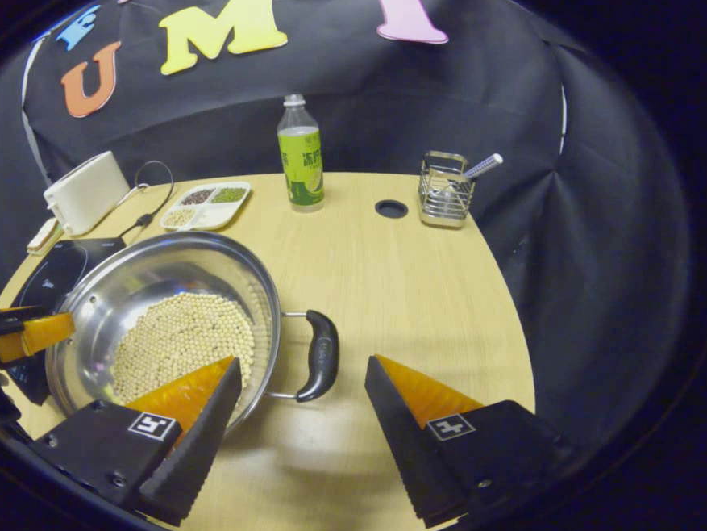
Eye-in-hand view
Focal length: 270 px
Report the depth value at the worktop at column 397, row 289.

30.5cm

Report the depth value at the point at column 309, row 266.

32.9cm

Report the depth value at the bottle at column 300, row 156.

33.9cm

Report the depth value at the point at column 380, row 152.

61.4cm

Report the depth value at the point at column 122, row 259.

22.0cm

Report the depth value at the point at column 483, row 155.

59.3cm

